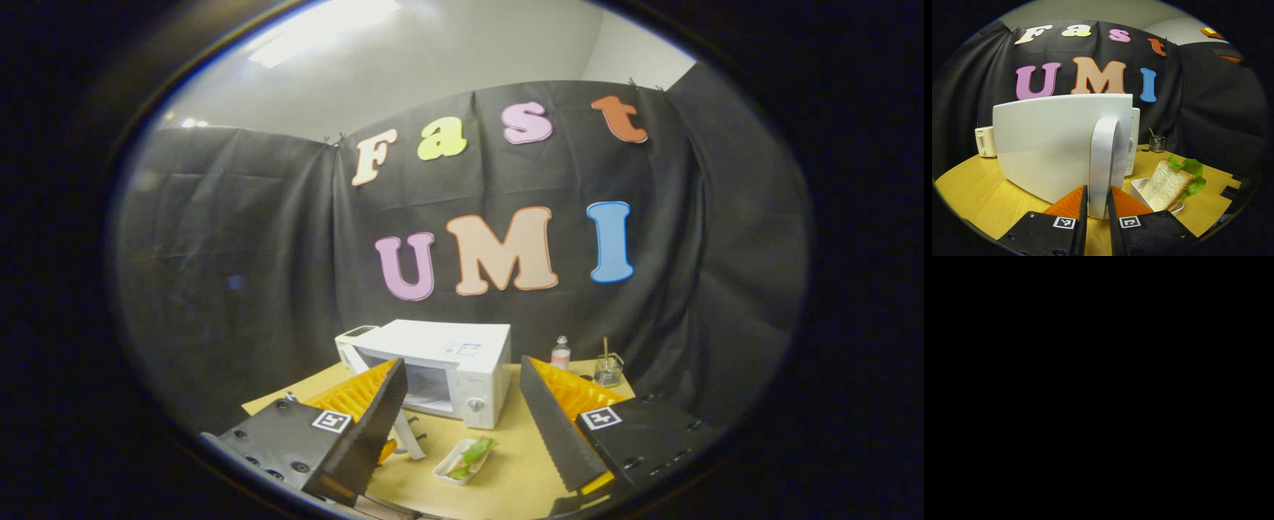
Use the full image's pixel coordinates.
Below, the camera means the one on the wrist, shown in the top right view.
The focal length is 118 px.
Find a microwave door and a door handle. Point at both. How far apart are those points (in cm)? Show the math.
Microwave door: pixel (1044, 147), depth ≈ 15.3 cm
Door handle: pixel (1103, 166), depth ≈ 10.4 cm
Offset in the image plane ≈ 7.9 cm
Depth offset = 15.3 - 10.4 = 4.9 cm
Total distance = sqrt(offset in the image plane^2 + depth offset^2) = sqrt(7.9^2 + 4.9^2) = 9.3 cm
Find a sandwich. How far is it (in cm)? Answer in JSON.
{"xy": [1169, 183], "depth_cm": 16.6}
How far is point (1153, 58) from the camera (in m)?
0.656
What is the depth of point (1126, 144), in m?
0.127
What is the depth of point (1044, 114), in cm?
14.2
